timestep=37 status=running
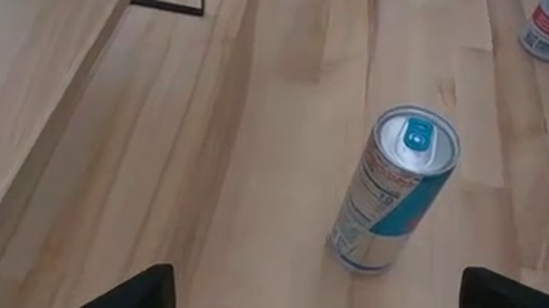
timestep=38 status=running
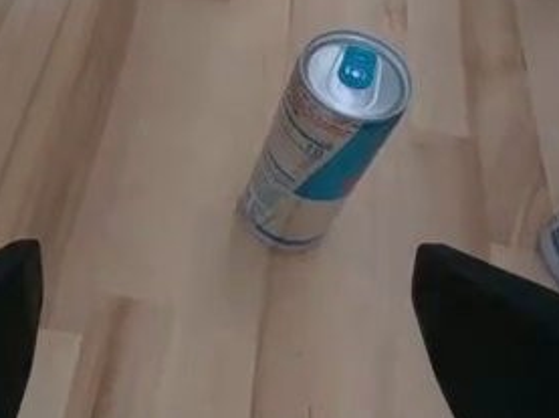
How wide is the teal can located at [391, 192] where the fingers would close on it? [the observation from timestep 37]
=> 5.0 centimeters
